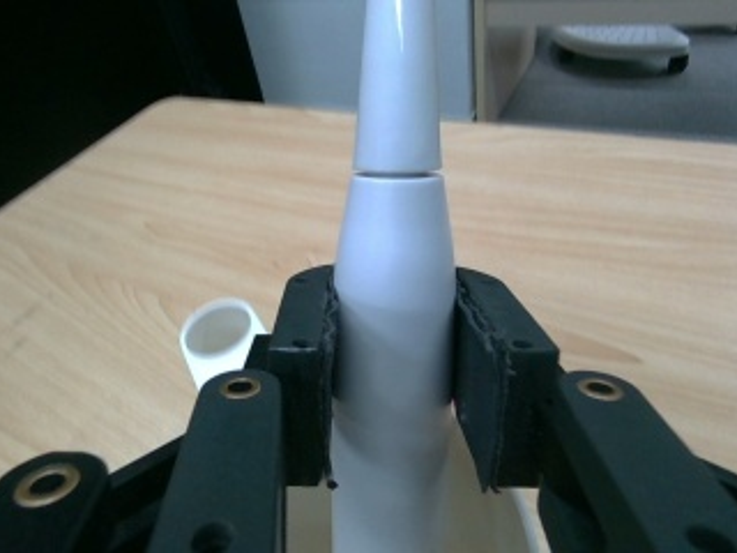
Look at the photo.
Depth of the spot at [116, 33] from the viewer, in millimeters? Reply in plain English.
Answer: From the viewpoint of this photo, the spot at [116, 33] is 932 mm away.
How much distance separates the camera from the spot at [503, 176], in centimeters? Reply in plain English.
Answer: From the lens, the spot at [503, 176] is about 33.5 cm away.
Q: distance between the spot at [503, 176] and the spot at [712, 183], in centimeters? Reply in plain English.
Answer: In the real scene, the spot at [503, 176] and the spot at [712, 183] are separated by 11.9 cm, point to point.
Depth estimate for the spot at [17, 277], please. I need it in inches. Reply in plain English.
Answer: The camera is separated from the spot at [17, 277] by 13.5 in.
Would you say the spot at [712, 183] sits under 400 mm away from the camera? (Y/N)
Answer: Y
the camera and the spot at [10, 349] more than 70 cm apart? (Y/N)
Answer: N
